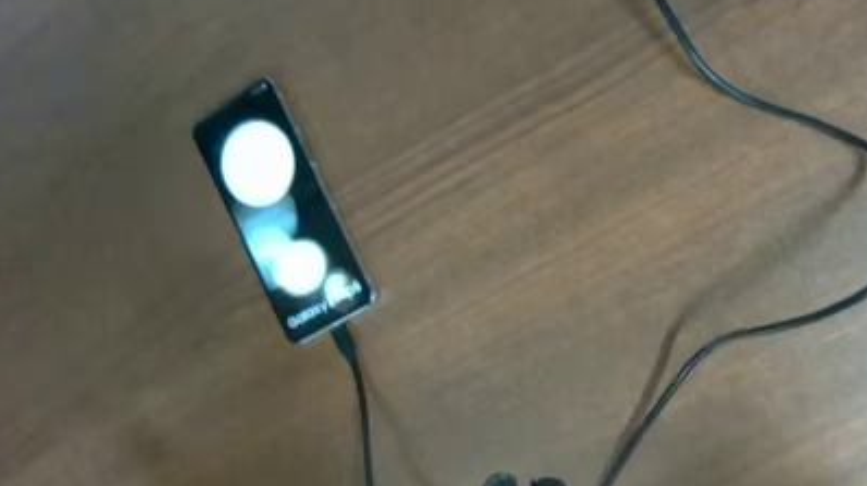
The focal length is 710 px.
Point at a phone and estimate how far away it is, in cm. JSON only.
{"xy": [312, 275], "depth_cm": 46.0}
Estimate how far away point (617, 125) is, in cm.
40.8
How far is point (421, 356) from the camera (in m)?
0.45
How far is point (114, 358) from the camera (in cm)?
51.4
